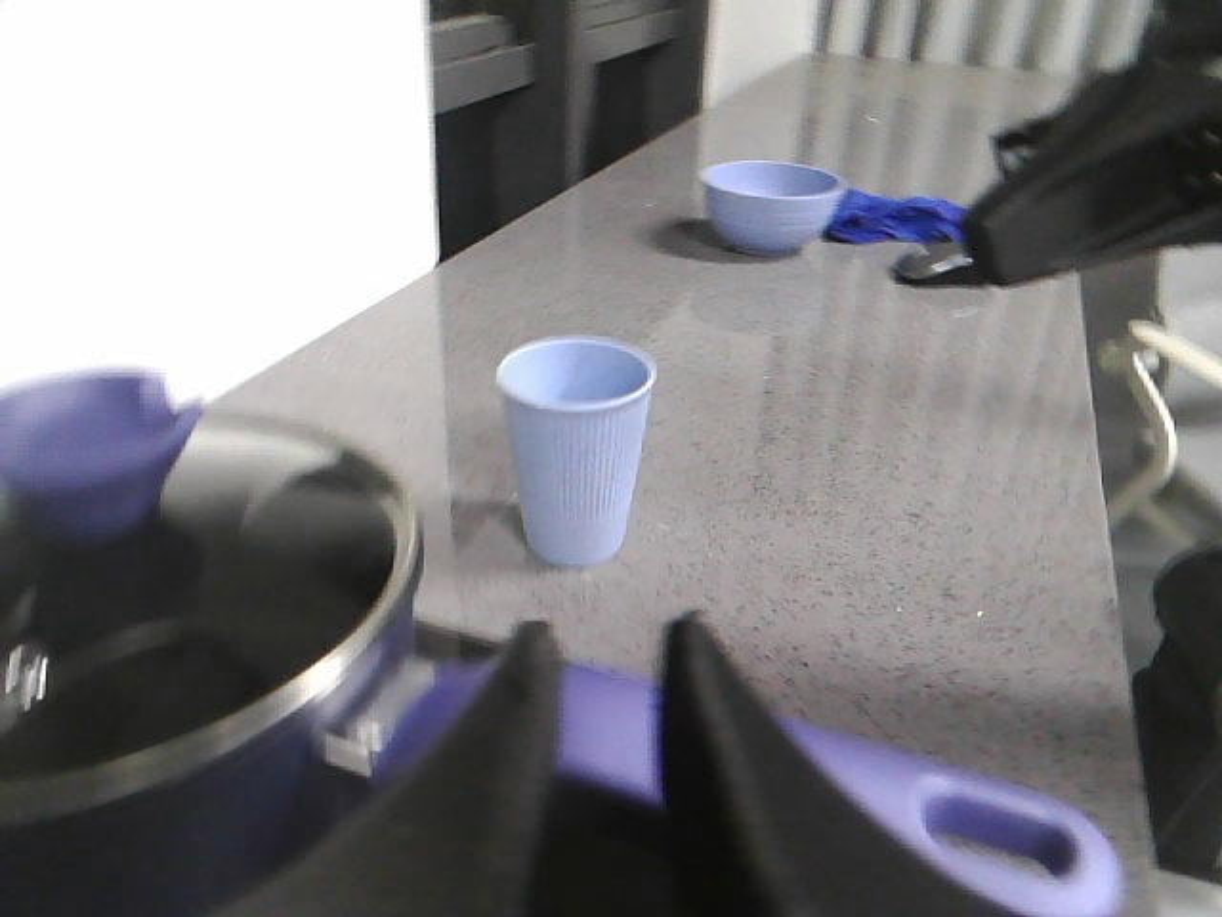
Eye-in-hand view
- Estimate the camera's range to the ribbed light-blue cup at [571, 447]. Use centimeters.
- 47.9 cm.
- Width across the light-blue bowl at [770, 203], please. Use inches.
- roughly 5.3 in
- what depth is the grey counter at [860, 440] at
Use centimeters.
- I'd say 65.5 cm.
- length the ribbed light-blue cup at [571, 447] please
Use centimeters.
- Estimated 12.7 cm.
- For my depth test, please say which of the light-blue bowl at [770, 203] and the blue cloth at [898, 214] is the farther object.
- I think the blue cloth.
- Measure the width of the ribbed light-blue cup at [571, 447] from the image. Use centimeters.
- Probably around 6.9 cm.
